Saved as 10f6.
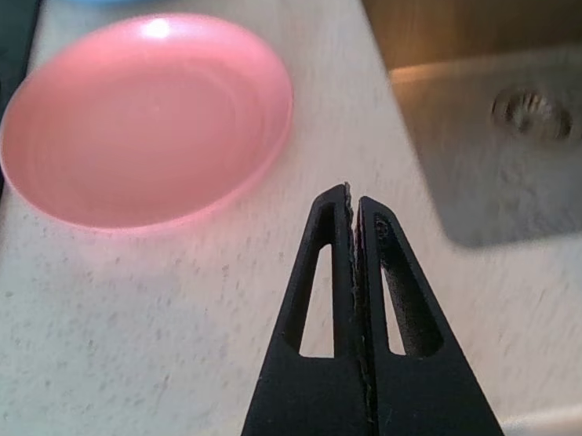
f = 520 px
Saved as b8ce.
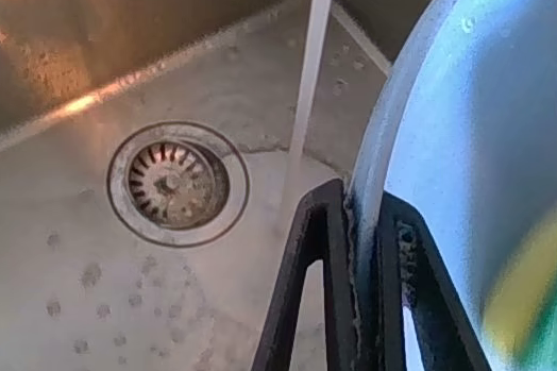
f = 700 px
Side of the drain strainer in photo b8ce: left.
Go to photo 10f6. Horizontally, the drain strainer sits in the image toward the right.
